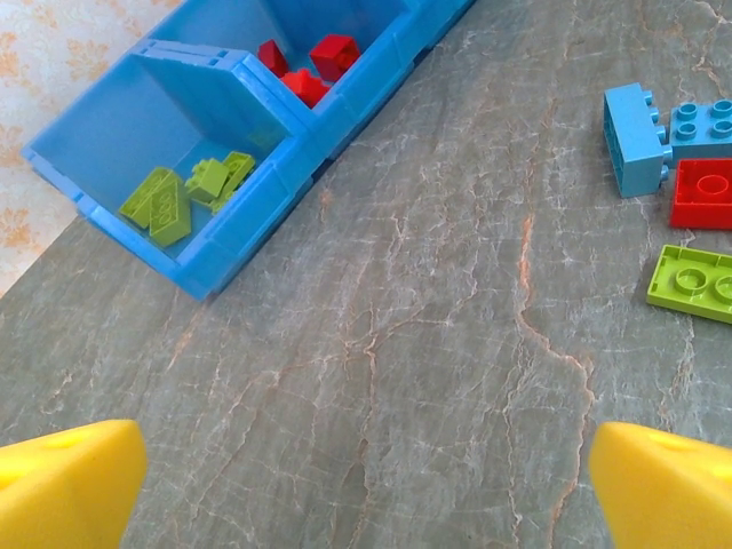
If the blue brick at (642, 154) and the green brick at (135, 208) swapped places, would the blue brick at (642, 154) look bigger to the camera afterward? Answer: no
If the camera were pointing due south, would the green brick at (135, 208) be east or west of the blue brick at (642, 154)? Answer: east
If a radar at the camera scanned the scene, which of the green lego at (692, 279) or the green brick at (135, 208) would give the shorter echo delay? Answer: the green lego
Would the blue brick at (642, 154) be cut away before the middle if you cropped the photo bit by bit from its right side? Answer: yes
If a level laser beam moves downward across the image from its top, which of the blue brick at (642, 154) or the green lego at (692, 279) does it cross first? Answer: the blue brick
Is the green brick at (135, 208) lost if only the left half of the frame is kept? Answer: no
